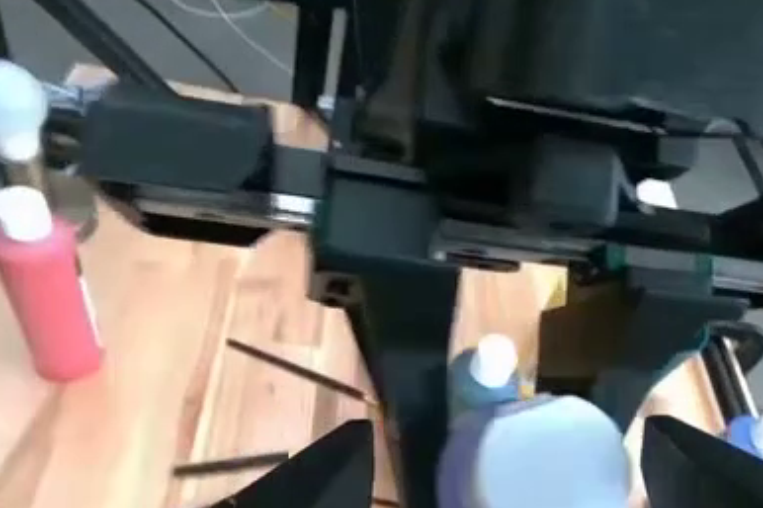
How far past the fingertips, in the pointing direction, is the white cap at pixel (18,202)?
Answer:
29.9 cm
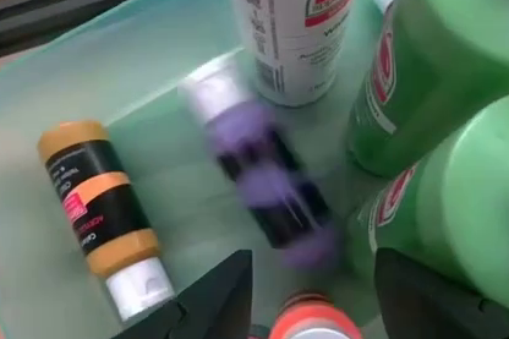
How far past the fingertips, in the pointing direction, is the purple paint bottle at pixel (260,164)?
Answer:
7.4 cm
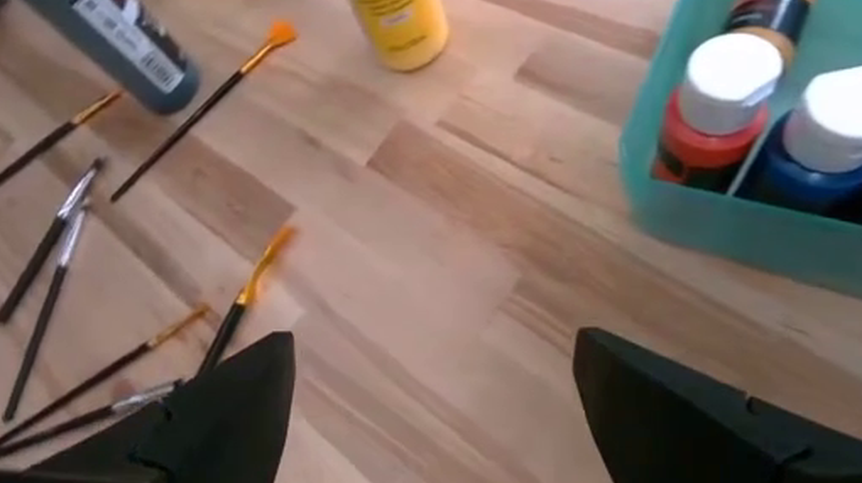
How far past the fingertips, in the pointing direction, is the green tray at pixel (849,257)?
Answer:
9.1 cm
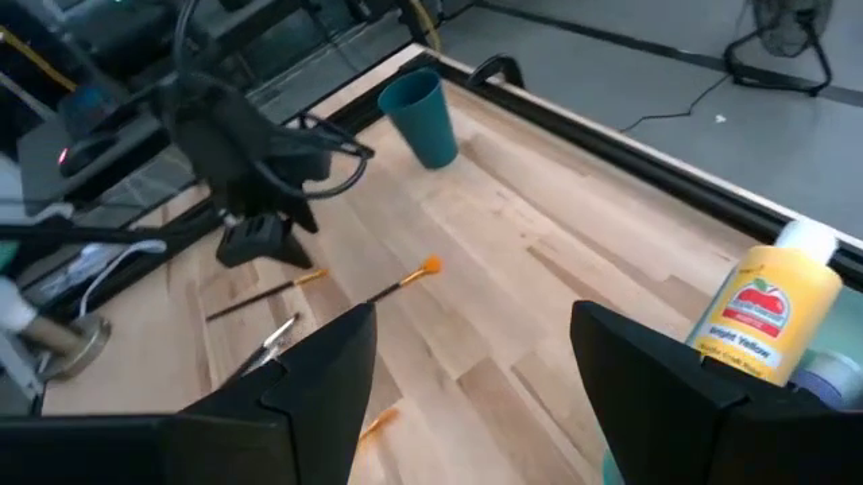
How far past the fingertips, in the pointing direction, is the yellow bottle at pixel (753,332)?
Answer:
11.0 cm
